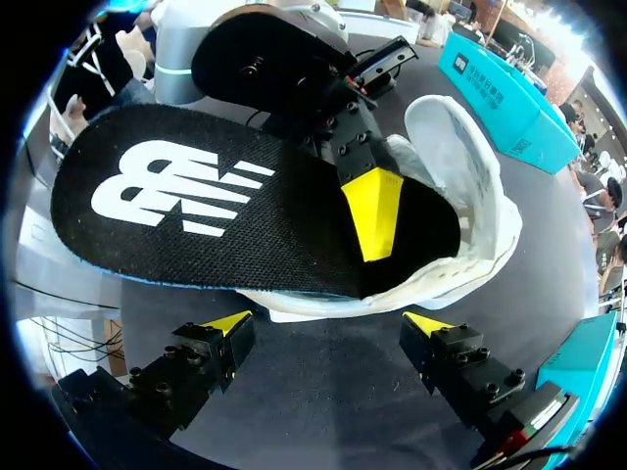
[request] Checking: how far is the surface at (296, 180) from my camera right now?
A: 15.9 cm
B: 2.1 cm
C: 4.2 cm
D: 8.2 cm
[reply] D
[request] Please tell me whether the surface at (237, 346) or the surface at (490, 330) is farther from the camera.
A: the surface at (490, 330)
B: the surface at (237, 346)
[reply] A
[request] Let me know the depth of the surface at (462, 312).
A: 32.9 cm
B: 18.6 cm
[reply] B
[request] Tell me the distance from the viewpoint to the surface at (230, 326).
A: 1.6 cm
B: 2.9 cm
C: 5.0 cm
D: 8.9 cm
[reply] D
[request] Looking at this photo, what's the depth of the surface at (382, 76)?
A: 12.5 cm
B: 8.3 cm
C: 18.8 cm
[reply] B
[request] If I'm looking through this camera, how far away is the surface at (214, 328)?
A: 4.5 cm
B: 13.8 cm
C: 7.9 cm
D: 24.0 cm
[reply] C
